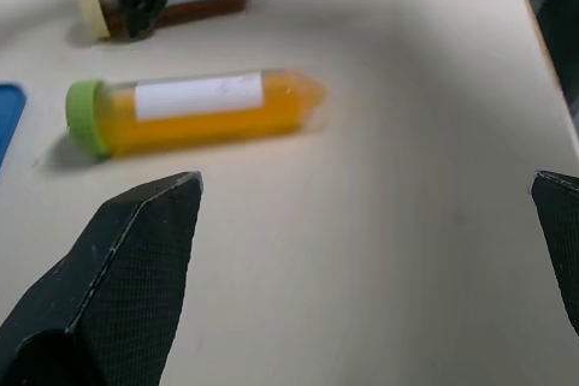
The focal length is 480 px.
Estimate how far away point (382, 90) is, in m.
0.25
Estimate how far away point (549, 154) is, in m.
0.21
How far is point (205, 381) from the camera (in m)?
0.14
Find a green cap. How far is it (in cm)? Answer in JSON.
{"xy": [83, 91], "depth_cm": 20.8}
